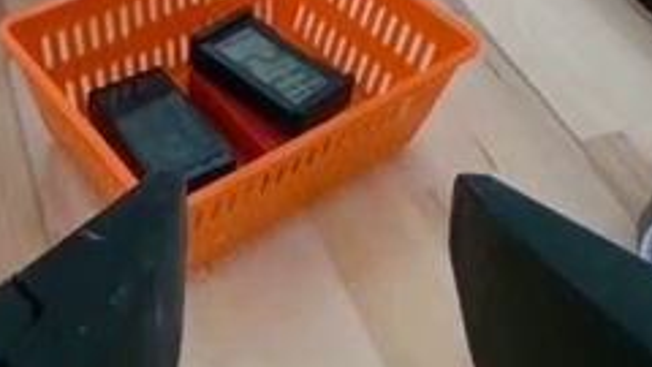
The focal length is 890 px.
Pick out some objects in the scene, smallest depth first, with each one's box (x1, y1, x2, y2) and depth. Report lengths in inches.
black digital device: [87, 68, 236, 190], 13.8 in
red box: [187, 68, 291, 163], 13.9 in
black digital device: [190, 8, 353, 133], 14.0 in

